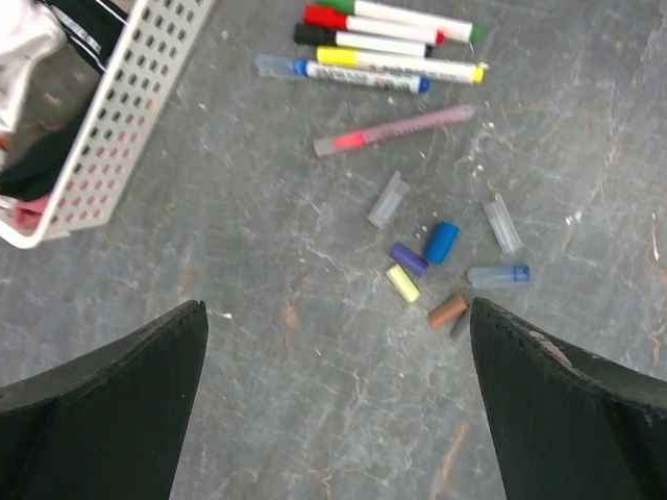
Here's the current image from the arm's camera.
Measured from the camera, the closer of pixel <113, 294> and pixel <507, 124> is pixel <507, 124>.
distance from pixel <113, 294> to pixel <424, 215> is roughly 29.2 centimeters
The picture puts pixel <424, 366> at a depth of 36.3 centimeters.
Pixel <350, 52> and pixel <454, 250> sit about 16.8 centimeters from each other.
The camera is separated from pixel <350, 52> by 33.2 centimeters.
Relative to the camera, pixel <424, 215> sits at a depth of 34.6 centimeters.
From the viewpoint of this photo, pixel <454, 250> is 34.5 centimeters away.
